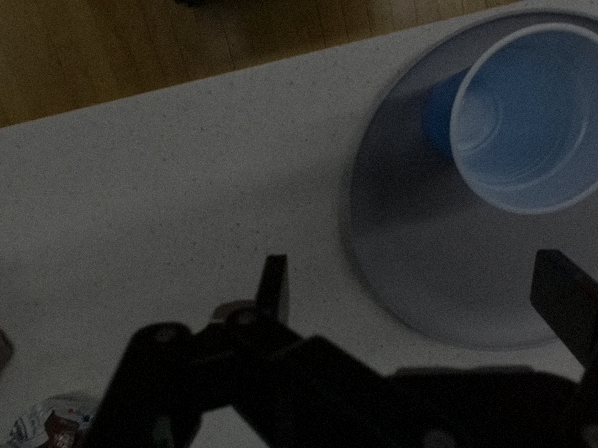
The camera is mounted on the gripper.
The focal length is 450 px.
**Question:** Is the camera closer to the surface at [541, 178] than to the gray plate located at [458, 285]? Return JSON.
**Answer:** {"result": true}

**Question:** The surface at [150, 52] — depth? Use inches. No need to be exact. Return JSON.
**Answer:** {"result_in": 44}

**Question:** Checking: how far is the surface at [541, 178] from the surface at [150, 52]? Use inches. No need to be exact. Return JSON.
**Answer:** {"result_in": 43}

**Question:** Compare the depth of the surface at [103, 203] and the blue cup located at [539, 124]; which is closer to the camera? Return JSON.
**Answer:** {"result": "blue cup located at [539, 124]"}

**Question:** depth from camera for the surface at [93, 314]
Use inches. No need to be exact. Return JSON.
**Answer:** {"result_in": 15}

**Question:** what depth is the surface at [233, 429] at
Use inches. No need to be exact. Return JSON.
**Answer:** {"result_in": 16}

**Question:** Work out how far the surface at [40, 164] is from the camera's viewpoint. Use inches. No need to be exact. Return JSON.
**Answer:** {"result_in": 14}

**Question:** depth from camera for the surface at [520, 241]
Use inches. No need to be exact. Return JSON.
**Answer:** {"result_in": 14}

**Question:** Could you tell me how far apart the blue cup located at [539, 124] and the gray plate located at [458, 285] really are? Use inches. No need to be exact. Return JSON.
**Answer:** {"result_in": 6}

